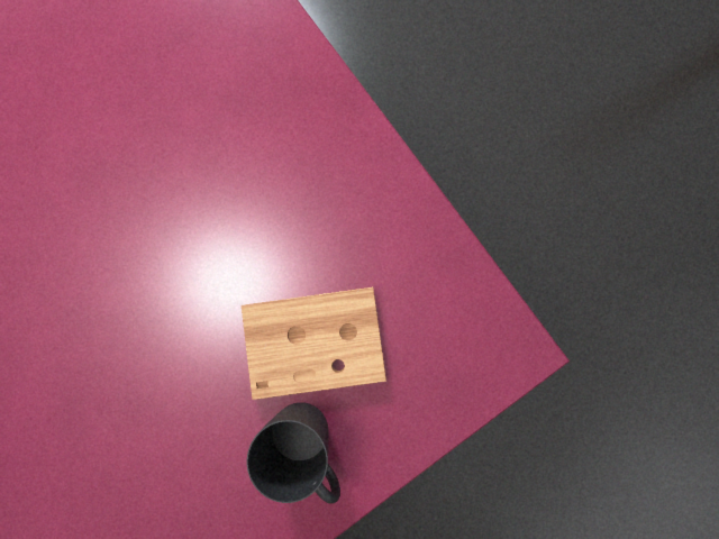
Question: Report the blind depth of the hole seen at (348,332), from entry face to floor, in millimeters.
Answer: 9mm

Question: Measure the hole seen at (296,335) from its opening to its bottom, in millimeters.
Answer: 8mm

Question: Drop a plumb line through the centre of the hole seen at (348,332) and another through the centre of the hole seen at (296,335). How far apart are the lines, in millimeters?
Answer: 57mm

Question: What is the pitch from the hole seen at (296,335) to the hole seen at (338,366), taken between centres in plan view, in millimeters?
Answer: 56mm

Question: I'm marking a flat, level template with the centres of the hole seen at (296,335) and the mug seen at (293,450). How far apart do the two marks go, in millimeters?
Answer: 107mm

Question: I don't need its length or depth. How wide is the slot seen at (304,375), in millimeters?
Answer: 13mm

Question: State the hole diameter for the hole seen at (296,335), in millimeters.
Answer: 20mm

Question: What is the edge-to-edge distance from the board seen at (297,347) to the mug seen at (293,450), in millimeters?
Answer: 12mm

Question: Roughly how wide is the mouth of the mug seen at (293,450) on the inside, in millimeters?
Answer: 71mm

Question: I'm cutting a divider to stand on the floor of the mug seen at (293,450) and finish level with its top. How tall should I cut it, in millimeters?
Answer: 87mm

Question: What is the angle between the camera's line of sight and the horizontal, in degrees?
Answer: 87 degrees

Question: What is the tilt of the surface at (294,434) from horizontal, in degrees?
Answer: 0 degrees

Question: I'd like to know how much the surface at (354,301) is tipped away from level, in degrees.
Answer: 0 degrees

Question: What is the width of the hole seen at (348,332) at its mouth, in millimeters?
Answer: 19mm

